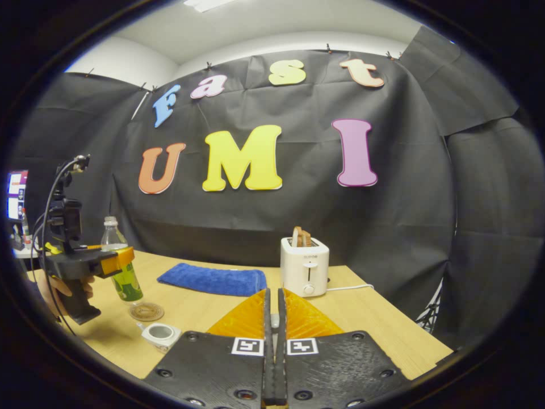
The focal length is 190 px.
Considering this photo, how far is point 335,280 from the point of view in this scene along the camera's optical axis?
54.5cm

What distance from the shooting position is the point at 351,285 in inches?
19.77

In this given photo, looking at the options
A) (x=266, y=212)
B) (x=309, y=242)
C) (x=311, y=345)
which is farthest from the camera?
(x=266, y=212)

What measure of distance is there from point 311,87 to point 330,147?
1.233 feet

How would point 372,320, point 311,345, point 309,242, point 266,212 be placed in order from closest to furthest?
point 311,345 → point 372,320 → point 309,242 → point 266,212

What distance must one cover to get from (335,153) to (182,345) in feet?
2.317

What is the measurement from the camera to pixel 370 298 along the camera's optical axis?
400mm

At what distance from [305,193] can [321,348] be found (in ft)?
2.090

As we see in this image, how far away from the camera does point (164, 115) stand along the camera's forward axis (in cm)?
84.6

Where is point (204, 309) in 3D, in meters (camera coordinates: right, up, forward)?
(-0.170, -0.288, 0.367)

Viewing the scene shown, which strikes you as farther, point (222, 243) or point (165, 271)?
point (222, 243)

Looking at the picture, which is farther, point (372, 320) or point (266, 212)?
point (266, 212)

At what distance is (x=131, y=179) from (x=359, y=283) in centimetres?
124.8

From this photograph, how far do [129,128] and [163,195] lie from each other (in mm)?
670

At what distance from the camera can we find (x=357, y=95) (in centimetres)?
61.2

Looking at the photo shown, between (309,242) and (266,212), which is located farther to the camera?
(266,212)

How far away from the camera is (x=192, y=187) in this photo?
781 mm

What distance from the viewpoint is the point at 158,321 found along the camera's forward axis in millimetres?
275

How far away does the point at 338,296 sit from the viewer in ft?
1.436

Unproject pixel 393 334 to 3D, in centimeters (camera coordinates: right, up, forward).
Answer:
(24.5, -28.4, 22.2)

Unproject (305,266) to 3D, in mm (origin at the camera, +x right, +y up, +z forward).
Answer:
(82, -169, 426)

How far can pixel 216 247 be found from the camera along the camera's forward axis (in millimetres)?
761

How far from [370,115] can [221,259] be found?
0.926 metres
